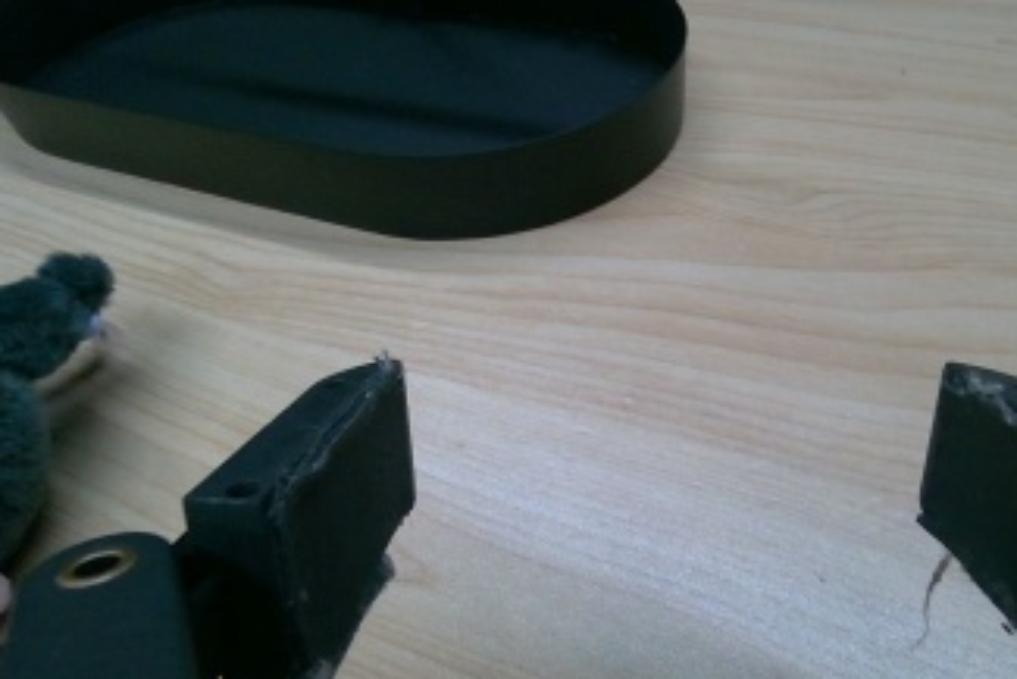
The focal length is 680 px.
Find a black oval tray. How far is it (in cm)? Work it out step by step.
Location: (458, 117)
Edges: (10, 118), (680, 118)
Apparent size = 680 - 10 = 670 px
Actual size ≈ 24.5 cm
Depth = focal length · actual size / apparent size = 680 · 24.5 / 670 = 24.9 cm
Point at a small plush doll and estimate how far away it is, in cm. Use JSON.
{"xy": [20, 326], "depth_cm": 14.6}
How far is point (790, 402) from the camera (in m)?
0.167
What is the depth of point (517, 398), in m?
0.171
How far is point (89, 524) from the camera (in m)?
0.152
